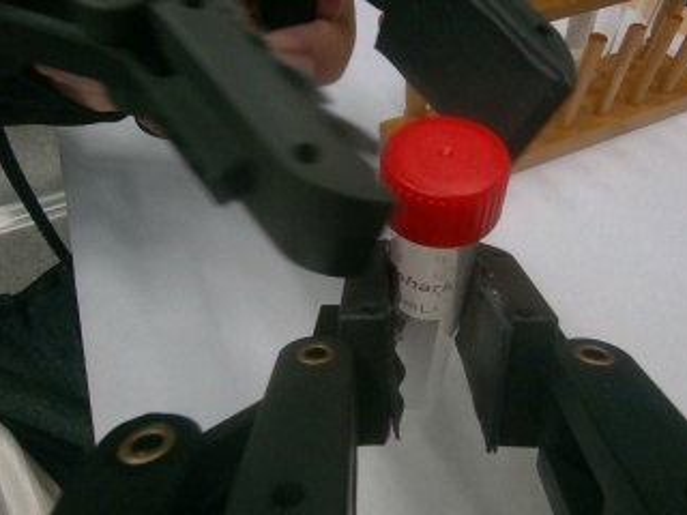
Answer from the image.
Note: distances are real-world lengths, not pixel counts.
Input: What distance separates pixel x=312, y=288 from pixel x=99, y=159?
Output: 7.1 in
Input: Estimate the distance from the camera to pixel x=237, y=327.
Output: 9.0 in
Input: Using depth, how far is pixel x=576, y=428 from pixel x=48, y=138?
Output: 64.9 in
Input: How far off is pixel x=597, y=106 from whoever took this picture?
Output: 11.4 in
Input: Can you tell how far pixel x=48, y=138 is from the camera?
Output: 55.3 in
